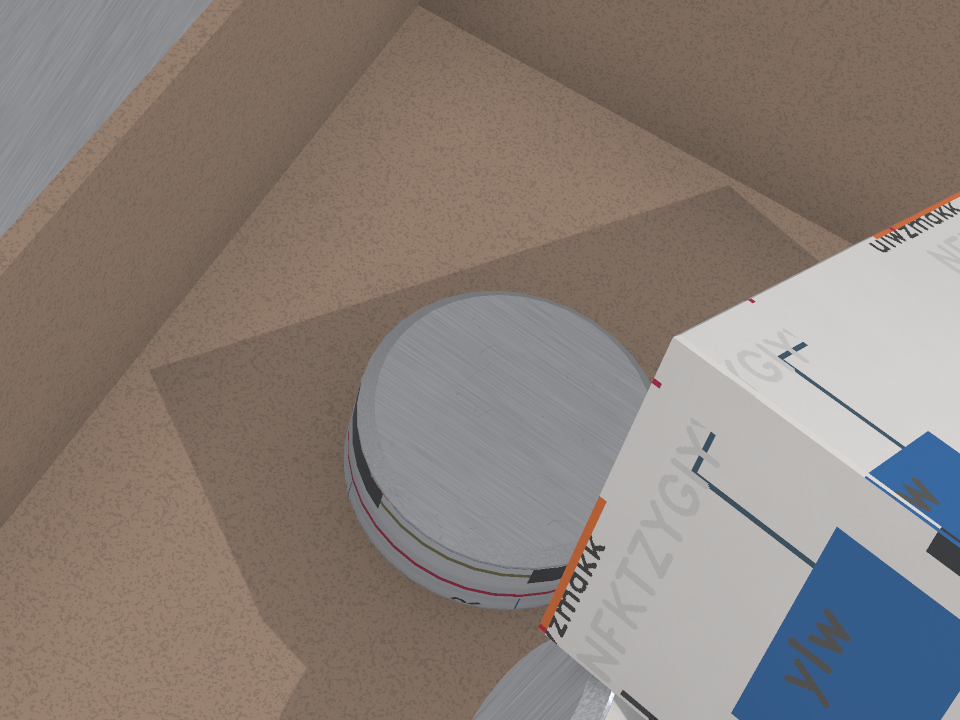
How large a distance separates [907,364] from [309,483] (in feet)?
0.649

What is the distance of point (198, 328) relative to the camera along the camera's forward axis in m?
0.540

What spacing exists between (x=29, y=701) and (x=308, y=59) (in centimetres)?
19.1

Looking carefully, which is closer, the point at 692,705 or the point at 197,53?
the point at 692,705

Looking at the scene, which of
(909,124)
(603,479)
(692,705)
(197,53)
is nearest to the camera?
(692,705)

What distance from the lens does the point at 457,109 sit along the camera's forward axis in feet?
1.969

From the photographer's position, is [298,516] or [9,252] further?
[298,516]

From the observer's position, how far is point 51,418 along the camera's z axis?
1.597 feet

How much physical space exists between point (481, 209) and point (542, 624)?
0.206 m

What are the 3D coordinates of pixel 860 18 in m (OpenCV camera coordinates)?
(0.108, -0.097, 0.535)

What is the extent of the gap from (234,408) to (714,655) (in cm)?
19.6

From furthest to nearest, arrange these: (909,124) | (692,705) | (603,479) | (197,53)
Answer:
(909,124)
(603,479)
(197,53)
(692,705)

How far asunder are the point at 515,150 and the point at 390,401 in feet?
0.423

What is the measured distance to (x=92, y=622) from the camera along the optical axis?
488 mm

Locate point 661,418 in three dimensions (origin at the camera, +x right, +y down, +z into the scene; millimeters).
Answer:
(35, 11, 368)

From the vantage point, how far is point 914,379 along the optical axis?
0.374m

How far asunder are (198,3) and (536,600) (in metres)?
0.230

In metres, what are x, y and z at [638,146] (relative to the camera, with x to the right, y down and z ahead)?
(0.051, -0.069, 0.607)

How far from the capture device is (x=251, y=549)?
0.507 meters

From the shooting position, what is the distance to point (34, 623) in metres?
0.485

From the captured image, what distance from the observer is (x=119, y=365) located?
1.702 ft

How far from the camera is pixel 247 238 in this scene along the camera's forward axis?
0.559m

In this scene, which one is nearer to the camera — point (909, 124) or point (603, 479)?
point (603, 479)
